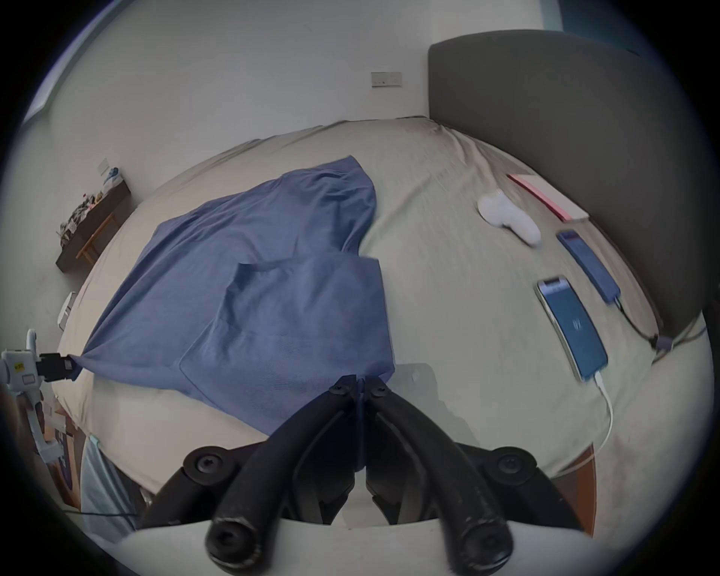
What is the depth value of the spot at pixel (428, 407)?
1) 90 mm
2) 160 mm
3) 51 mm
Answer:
2)
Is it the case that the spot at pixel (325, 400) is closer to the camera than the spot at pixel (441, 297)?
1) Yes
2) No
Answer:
1)
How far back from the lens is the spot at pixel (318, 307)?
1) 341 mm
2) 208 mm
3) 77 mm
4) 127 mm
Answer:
2)
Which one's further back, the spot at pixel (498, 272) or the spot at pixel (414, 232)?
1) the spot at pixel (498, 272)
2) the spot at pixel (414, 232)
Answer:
2)
